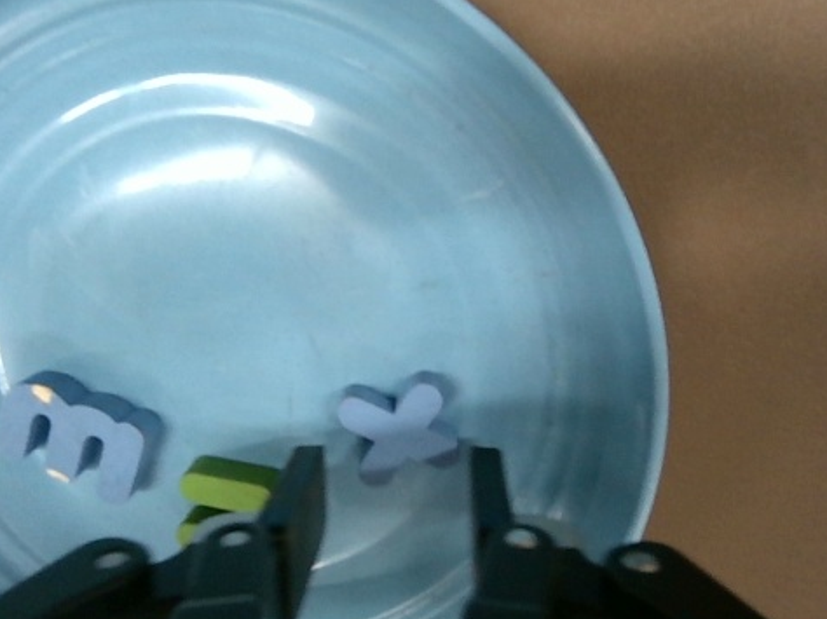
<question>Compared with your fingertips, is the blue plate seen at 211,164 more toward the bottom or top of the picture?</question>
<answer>The blue plate seen at 211,164 is closer to the top edge than the fingertips.</answer>
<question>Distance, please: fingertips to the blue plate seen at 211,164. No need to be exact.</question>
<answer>My estimate: 93 mm.</answer>
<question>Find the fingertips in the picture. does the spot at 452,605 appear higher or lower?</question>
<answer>The spot at 452,605 is lower in the picture.</answer>
